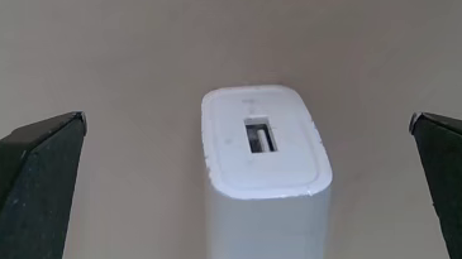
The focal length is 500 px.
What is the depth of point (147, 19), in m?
0.118
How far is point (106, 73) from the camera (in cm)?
12.5
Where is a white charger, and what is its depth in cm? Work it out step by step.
Pixel: (270, 177)
Endpoints: (208, 222), (327, 218)
Apparent size = √((327 − 208)² + (222 − 218)²) = 119 px
Real size ≈ 2.4 cm
Depth = focal length × real size / apparent size = 500 × 2.4 / 119 = 10.1 cm
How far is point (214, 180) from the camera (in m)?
0.099
